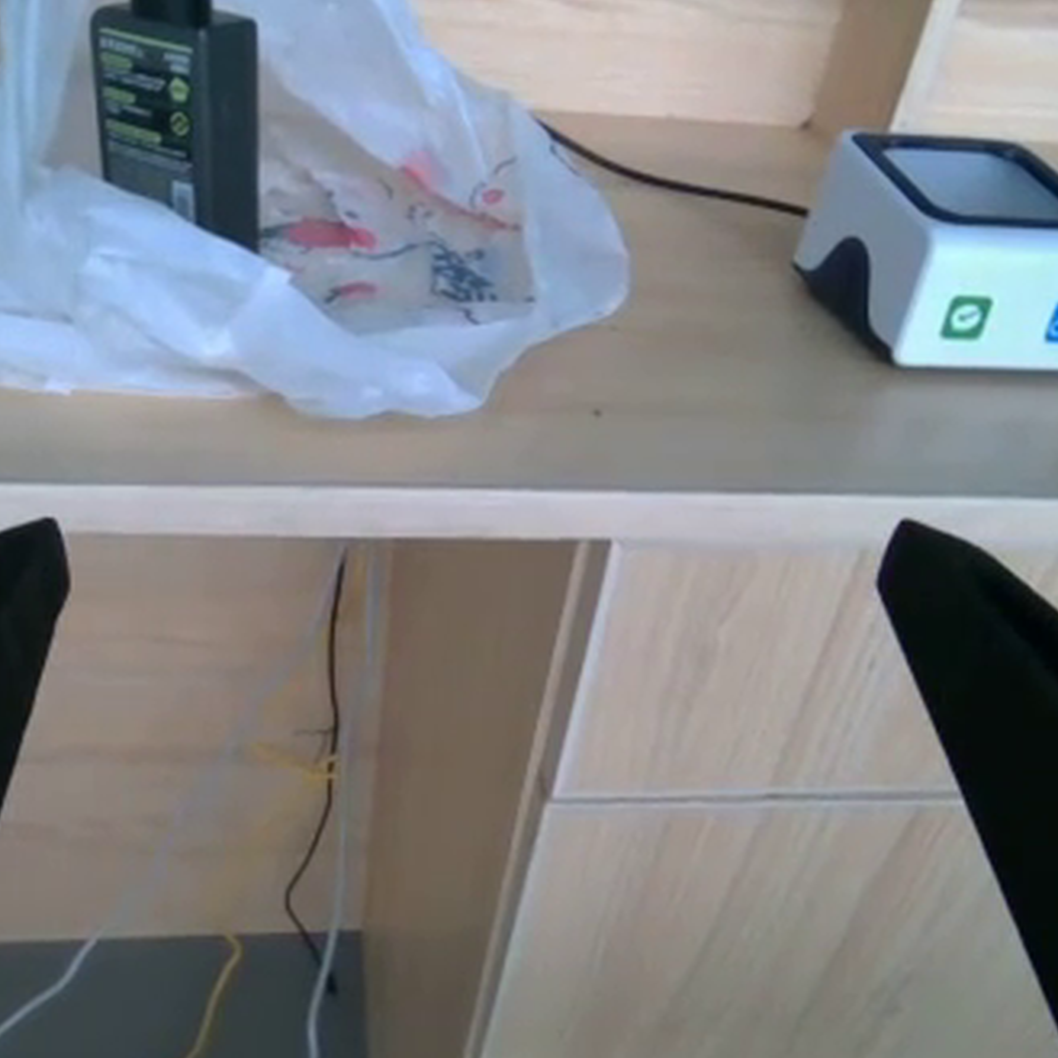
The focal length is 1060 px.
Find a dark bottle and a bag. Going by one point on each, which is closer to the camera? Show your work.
Dark bottle: pixel (172, 49), depth: about 40.6 cm
Bag: pixel (445, 252), depth: about 49.1 cm
Compare the depths: 40.6 < 49.1
Closer: dark bottle
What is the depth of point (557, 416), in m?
0.39
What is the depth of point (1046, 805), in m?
0.10
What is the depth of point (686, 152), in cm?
69.0
